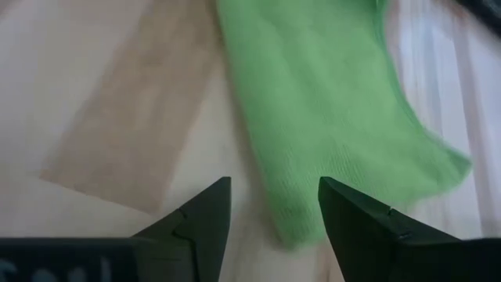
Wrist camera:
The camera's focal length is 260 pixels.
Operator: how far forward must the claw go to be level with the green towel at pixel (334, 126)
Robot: Roughly 6.4 cm
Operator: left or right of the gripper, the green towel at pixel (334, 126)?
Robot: Right
